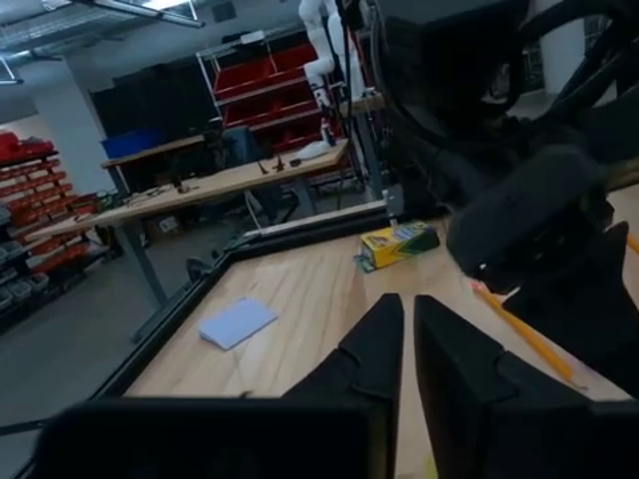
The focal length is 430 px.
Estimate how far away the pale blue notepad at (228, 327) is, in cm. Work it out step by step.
True size ≈ 8.5 cm
Edges: (208, 340), (265, 306)
Size in pixels = √((265 − 208)² + (340 − 306)²) = 66 px
Depth = focal length × true size / size in pixels = 430 × 8.5 / 66 = 55.4 cm
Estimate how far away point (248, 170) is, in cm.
275.2
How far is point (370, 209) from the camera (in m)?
0.831
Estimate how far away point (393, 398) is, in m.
0.062
